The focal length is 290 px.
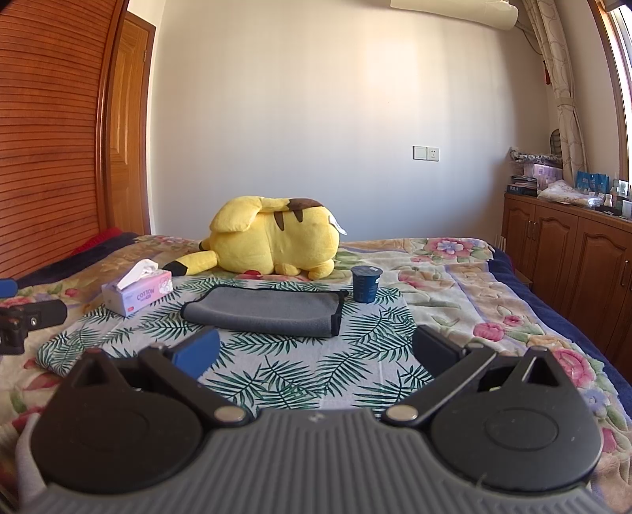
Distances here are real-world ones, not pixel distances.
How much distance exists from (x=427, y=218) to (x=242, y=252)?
4.324ft

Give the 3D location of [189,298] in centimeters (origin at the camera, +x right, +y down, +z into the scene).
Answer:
(-28.4, 8.6, 59.9)

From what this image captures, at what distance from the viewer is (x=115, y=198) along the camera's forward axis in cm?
149.3

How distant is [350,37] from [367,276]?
1.66 m

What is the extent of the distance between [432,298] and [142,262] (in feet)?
2.20

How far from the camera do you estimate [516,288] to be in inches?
27.19

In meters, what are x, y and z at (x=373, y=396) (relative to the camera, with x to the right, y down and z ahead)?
(0.069, 0.172, 0.334)

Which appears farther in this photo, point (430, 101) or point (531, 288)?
point (430, 101)

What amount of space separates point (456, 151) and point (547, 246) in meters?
0.80

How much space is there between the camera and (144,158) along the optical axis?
5.670 feet

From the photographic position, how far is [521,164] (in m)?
1.43

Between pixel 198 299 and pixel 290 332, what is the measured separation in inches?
9.80

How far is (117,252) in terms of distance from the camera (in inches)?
32.74

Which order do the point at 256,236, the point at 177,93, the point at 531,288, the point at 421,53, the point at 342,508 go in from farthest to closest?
the point at 177,93
the point at 421,53
the point at 531,288
the point at 256,236
the point at 342,508

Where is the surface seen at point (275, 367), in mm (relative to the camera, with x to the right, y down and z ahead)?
(-60, 153, 392)

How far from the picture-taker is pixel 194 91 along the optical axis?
1.62 m

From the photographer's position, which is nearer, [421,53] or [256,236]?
[256,236]

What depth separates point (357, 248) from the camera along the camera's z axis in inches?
40.31

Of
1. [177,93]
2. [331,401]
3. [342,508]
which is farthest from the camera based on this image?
[177,93]

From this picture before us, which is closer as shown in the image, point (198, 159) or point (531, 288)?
point (531, 288)

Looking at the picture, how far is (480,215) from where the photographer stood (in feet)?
5.48

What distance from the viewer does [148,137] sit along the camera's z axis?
171.7 centimetres

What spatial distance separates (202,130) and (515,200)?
2.04m
